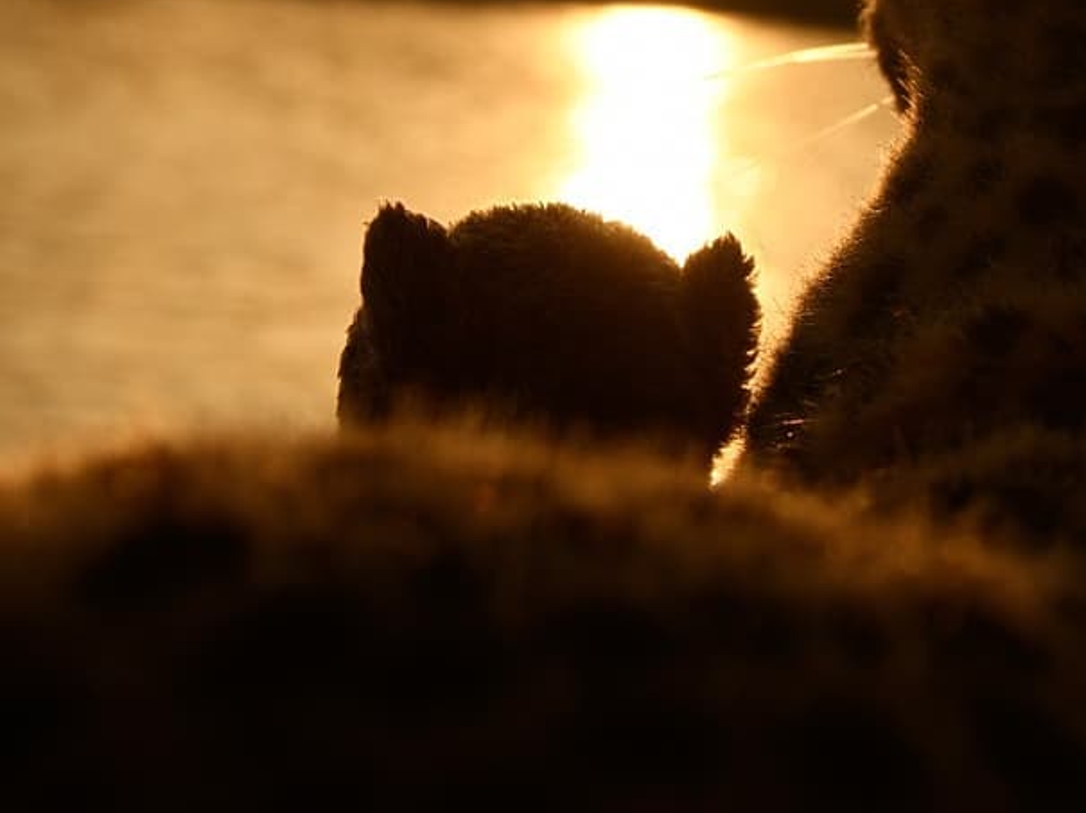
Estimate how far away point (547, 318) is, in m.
1.150
